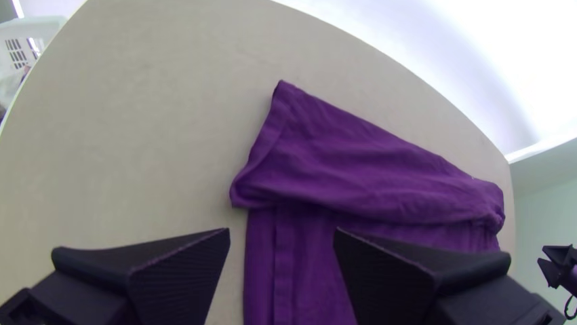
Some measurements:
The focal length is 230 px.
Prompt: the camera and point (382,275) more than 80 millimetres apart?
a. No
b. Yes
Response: a

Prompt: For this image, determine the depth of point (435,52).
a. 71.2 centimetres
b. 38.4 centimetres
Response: b

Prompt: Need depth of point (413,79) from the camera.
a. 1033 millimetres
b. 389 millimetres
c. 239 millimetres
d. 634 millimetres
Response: b

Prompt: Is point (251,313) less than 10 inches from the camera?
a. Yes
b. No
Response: a

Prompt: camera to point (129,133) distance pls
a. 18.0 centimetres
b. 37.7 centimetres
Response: a

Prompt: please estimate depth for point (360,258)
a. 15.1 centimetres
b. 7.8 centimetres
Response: b

